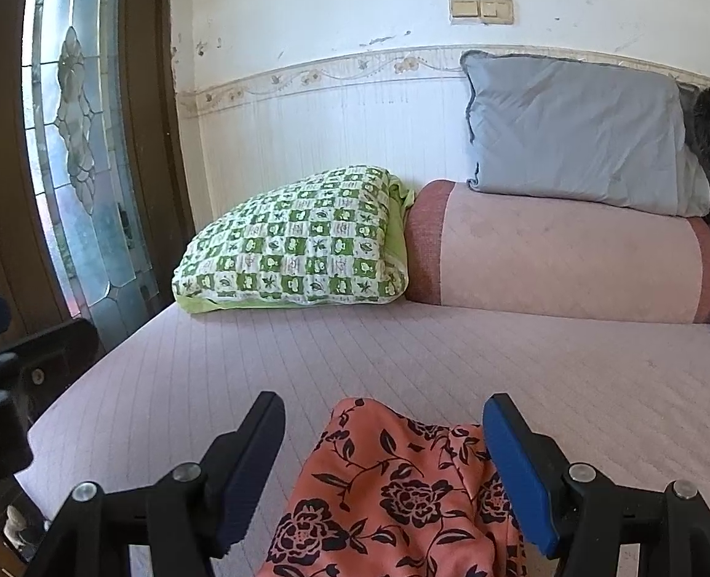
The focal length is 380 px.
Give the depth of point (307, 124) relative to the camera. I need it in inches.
Roughly 43.9 inches.
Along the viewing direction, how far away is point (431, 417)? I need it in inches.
Roughly 19.7 inches.
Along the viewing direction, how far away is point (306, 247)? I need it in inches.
Roughly 30.0 inches.
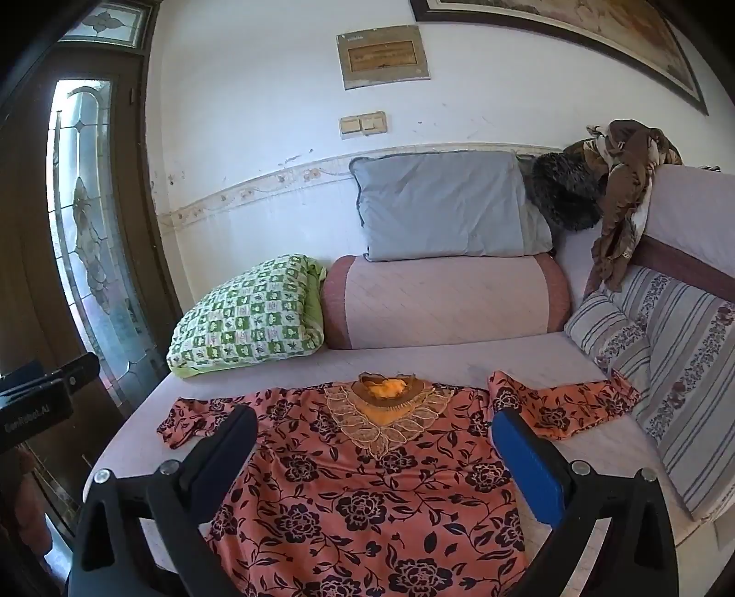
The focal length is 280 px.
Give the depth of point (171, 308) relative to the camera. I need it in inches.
Roughly 45.5 inches.
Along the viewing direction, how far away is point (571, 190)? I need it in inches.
Roughly 27.4 inches.
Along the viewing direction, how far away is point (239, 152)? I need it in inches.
Roughly 37.5 inches.
